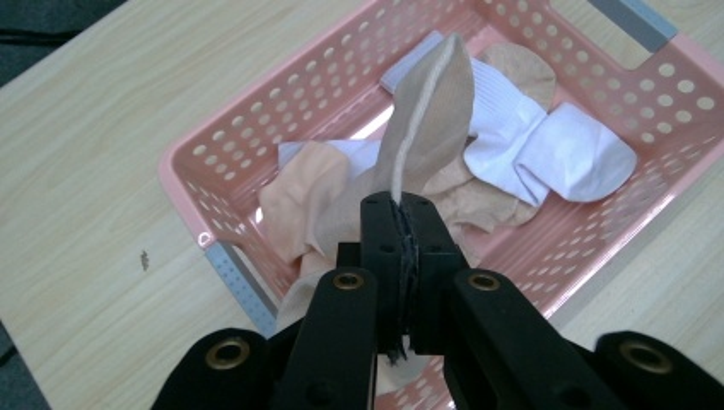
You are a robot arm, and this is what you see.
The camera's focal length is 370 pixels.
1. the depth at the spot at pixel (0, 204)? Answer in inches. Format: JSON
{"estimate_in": 12}
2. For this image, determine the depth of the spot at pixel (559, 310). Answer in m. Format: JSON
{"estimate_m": 0.27}
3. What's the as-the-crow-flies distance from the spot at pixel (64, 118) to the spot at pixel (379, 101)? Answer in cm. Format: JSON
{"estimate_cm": 28}
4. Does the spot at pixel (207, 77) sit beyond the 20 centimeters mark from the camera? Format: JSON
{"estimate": true}
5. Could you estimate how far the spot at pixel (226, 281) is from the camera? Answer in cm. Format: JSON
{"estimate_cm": 20}
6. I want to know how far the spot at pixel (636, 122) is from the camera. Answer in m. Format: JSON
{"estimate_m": 0.27}
